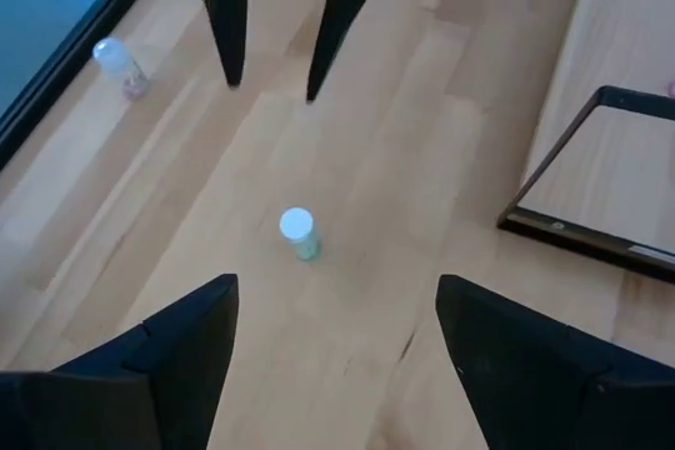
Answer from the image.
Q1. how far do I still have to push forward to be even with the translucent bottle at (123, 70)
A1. 15.0 inches

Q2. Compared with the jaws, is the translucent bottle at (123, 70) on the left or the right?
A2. left

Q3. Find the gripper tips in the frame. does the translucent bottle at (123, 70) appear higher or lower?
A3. higher

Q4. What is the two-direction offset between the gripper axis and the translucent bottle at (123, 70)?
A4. 8.2 inches left, then 2.7 inches up

